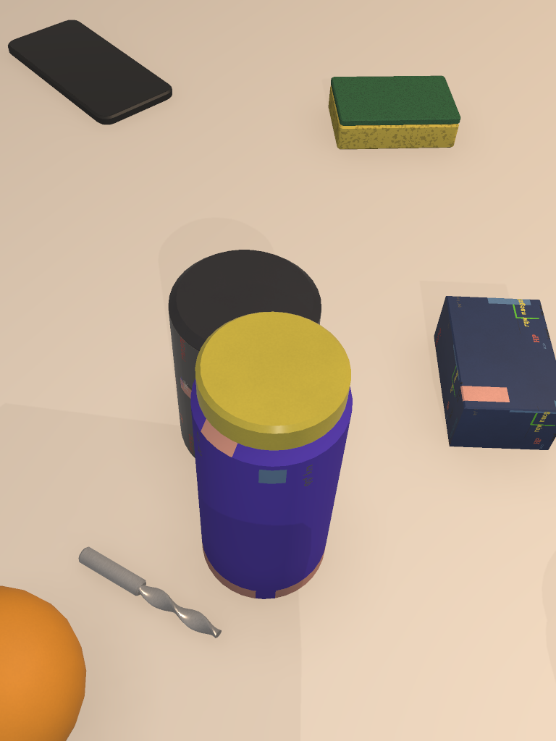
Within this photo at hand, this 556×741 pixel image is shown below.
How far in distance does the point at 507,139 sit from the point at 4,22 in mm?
480

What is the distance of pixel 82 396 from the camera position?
467mm

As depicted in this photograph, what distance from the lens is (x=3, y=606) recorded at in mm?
316

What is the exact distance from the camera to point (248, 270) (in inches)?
15.10

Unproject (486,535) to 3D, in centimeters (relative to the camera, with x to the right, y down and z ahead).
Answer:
(11.3, 8.9, 42.0)

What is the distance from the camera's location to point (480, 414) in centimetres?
42.8

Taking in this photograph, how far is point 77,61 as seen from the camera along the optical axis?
68.4 cm

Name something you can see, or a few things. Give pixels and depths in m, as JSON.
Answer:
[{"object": "sponge", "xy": [392, 112], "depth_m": 0.617}, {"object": "jar", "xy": [268, 449], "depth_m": 0.284}]

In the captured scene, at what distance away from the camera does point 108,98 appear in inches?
25.61

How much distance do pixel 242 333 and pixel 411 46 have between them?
1.785 feet

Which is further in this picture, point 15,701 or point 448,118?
point 448,118

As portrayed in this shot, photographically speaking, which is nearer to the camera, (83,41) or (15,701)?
(15,701)

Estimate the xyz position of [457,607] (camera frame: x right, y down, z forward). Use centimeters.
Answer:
(9.1, 12.0, 39.4)

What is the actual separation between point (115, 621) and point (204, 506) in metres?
0.087

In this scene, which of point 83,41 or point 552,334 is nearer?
point 552,334

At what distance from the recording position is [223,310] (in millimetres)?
366

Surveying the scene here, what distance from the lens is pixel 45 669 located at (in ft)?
1.000

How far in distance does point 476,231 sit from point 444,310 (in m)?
0.125
